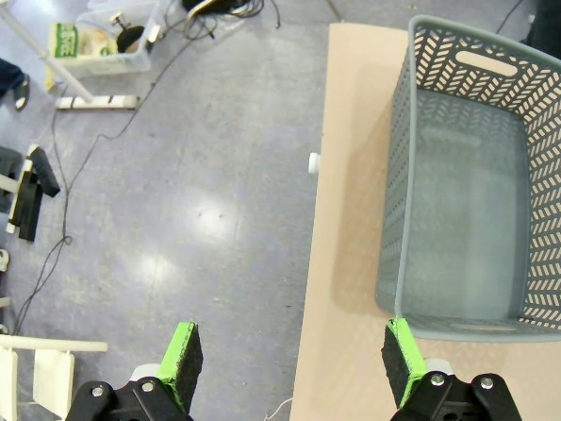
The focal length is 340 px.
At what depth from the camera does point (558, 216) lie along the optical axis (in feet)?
0.980

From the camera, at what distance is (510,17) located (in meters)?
1.416

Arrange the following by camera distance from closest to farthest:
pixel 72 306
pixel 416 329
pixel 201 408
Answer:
pixel 416 329 < pixel 201 408 < pixel 72 306

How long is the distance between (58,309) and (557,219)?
1.671m

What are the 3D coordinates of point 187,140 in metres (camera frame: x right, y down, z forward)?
(-0.386, -0.292, 1.363)

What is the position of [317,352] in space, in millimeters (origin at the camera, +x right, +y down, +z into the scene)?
(41, 156, 353)

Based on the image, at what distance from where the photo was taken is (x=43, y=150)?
1425 millimetres

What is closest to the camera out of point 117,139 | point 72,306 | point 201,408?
point 201,408

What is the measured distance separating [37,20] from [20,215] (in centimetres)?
157.6

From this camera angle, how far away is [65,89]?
4.942 ft

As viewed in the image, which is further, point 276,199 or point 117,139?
point 117,139

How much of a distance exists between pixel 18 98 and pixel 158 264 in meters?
1.436

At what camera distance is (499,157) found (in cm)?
37.7

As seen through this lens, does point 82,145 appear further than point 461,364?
Yes

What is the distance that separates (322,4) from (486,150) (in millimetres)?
1443

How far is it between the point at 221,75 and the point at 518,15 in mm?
1758

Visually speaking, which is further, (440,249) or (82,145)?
(82,145)

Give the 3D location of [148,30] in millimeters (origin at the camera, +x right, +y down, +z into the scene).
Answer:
(-608, -832, 1349)

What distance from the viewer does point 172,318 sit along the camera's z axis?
3.988 ft

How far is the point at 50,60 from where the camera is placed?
1090 mm

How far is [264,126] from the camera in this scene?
135.0 cm

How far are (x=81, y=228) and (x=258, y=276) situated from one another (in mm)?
815

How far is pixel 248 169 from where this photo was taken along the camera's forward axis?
1315mm
